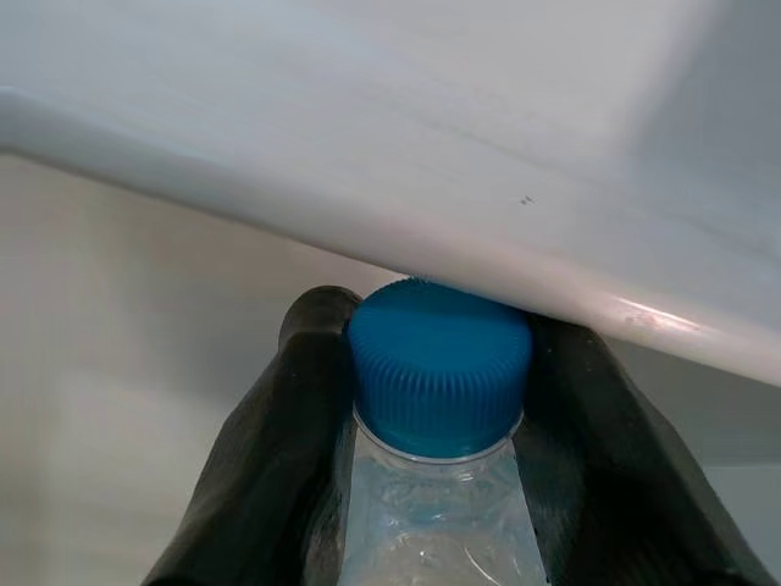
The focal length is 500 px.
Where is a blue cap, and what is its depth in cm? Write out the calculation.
Location: (441, 353)
Edges: (353, 357), (523, 384)
Apparent span = sqrt((523 - 353)^2 + (384 - 357)^2) = 172 px
Physical span ≈ 2.6 cm
Depth = focal length * physical span / apparent span = 500 * 2.6 / 172 = 7.6 cm
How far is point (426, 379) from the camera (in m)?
0.071
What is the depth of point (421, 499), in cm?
8.7
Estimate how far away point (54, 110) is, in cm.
8.9
